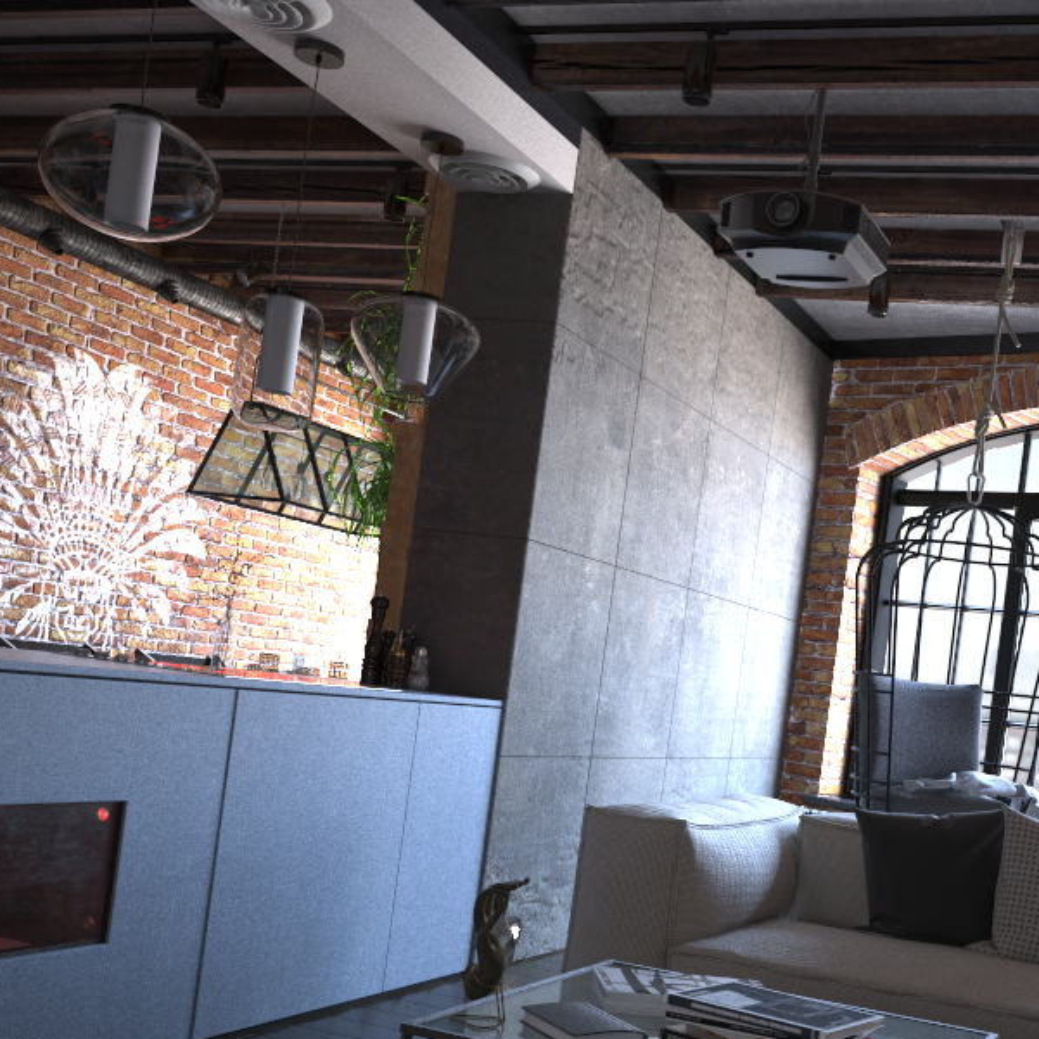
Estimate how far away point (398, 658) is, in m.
4.63
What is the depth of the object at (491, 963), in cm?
231.3
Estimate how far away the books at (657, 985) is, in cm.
264.4
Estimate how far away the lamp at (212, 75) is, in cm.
464.0
